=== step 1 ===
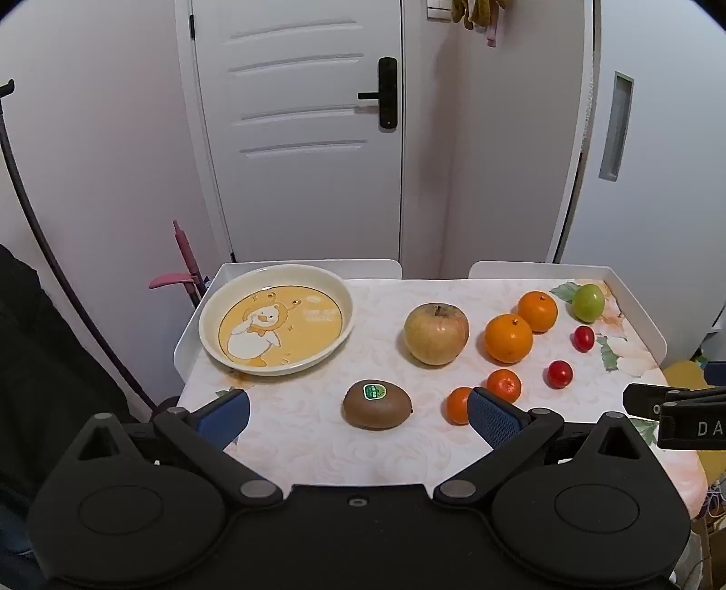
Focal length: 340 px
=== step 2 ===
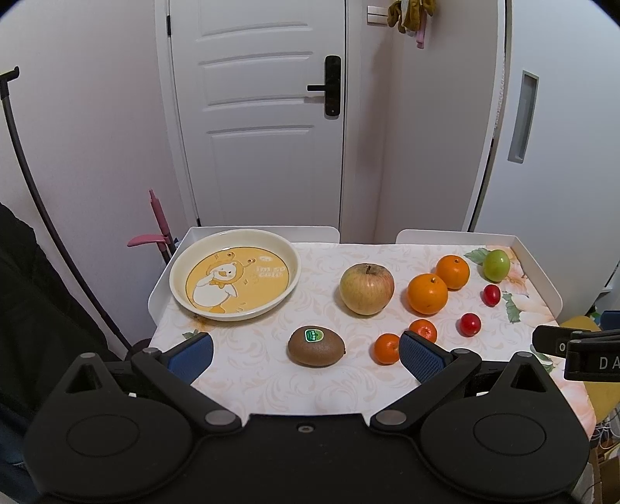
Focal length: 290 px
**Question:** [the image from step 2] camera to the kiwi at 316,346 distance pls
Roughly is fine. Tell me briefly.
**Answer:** I'd say 0.31 m.

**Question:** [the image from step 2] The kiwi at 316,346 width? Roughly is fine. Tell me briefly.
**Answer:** Around 0.07 m across.

